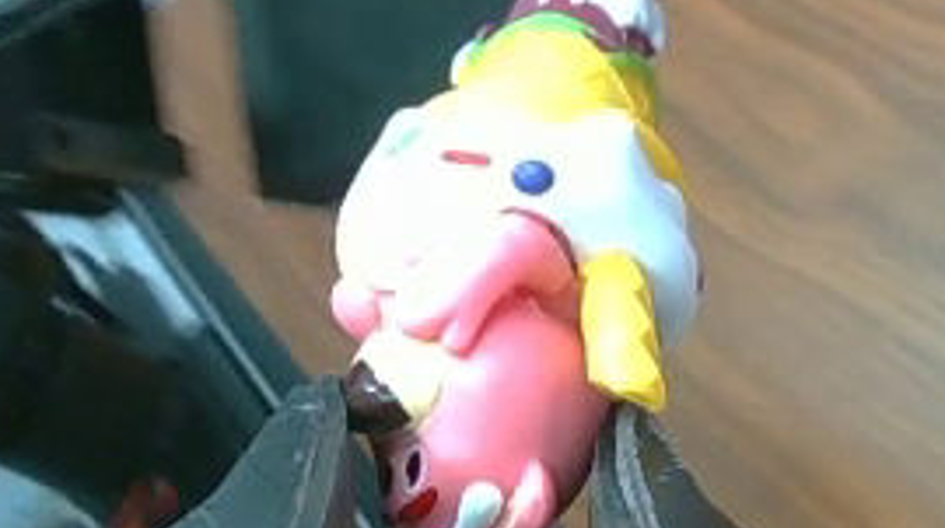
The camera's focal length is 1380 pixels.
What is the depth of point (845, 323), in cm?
37.6
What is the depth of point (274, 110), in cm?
25.3
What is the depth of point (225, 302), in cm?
56.6
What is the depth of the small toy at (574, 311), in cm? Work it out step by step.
Actual size ≈ 3.6 cm
Opposite edges: (359, 343), (699, 293)
Size in the image = sqrt((699 - 359)^2 + (343 - 293)^2) = 344 px
Distance from the camera = focal length * actual size / size in the image = 1380 * 3.6 / 344 = 14.4 cm
